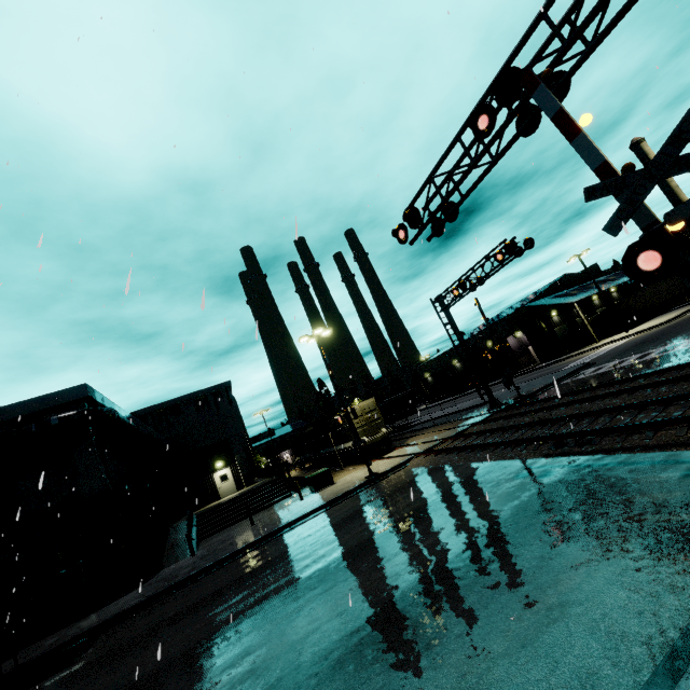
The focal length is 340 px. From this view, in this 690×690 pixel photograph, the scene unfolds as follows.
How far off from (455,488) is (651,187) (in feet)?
30.9

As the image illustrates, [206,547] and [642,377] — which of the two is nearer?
[642,377]

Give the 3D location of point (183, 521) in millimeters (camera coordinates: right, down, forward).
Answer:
(-11585, 12670, 24797)

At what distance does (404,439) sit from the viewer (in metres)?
28.7

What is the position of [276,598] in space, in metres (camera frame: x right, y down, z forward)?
(-1.76, 6.52, 8.86)

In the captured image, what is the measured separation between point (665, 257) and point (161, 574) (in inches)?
890

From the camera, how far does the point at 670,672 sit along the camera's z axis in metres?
3.18

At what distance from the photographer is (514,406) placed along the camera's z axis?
20.6 m

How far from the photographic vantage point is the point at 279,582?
9883mm

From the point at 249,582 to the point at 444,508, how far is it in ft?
21.9

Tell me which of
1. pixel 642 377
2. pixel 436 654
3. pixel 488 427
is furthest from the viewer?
pixel 488 427

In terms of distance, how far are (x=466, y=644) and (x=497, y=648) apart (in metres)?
0.46

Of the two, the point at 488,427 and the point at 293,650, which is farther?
the point at 488,427

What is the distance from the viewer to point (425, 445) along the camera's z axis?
21.0 m

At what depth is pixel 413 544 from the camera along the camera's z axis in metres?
8.48

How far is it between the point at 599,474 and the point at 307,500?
15657 millimetres

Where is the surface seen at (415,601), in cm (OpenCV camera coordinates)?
(126, 455, 613)

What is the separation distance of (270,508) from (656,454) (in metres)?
22.1

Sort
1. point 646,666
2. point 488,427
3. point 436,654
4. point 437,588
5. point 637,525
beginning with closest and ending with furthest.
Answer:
point 646,666 → point 436,654 → point 637,525 → point 437,588 → point 488,427

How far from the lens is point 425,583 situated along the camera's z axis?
21.5 ft

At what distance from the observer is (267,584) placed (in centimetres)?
1012

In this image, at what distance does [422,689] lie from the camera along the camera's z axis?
4.25 m

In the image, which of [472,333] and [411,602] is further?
[472,333]
